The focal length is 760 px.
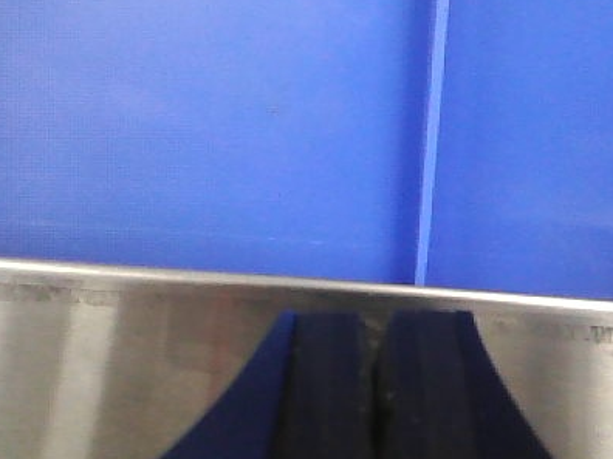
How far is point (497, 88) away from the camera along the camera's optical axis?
0.199 m

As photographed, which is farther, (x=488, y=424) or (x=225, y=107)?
(x=225, y=107)

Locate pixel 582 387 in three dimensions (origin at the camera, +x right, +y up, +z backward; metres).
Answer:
(0.075, -0.043, -0.210)

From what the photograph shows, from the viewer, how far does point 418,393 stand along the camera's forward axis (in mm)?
89

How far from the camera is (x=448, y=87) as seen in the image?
20.0cm

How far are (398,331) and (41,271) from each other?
0.452 ft

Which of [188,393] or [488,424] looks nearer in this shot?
[488,424]

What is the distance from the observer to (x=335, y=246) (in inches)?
8.63

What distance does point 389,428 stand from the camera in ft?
0.273

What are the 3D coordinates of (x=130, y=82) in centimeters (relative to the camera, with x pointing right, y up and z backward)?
(-4.7, 3.9, -20.4)

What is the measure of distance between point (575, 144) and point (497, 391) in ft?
0.426

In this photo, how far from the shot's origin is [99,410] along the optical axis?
0.220 meters

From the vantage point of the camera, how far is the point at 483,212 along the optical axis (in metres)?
0.211

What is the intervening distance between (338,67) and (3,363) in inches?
4.75

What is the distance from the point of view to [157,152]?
211 mm

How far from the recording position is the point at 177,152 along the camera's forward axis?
211 mm

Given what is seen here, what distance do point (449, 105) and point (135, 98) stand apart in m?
0.084

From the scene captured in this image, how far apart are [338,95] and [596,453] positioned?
121 mm

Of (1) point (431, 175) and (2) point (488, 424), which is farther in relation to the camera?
(1) point (431, 175)

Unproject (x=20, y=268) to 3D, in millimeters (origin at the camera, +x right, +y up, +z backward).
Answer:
(-75, -10, -212)
